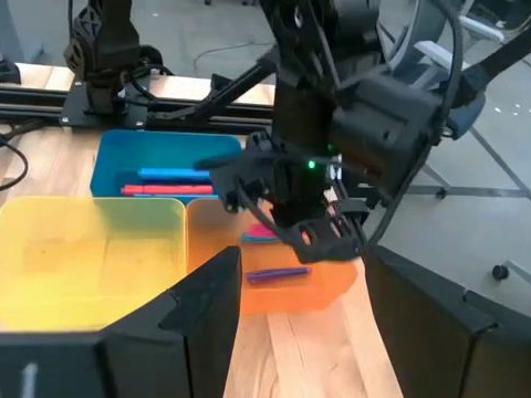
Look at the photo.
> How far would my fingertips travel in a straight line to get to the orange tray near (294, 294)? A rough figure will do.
Around 12 inches
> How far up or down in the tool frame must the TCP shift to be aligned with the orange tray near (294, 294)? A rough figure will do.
Down by 7 inches
